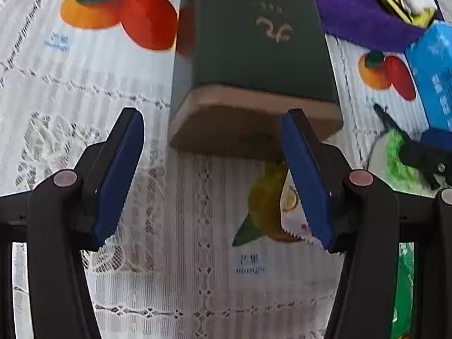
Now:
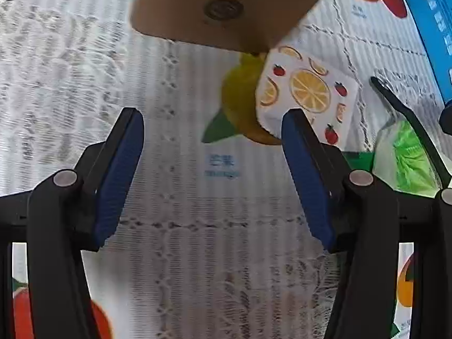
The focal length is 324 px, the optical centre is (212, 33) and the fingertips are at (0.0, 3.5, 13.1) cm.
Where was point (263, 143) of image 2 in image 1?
[284, 242]
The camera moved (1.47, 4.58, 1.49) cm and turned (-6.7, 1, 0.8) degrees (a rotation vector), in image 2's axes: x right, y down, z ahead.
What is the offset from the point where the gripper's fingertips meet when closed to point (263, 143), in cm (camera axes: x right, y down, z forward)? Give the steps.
Match in image 1: (284, 242)
Lens distortion: too large to triangulate
Estimated depth ≈ 15.4 cm
Right of the camera ≈ 2.5 cm
Down from the camera ≈ 5.5 cm
From the fingertips = (right, down, depth) − fingertips = (2.5, 5.5, 15.4) − (0.0, 3.5, 13.1) = (2.5, 2.0, 2.3) cm
Between the fingers? no
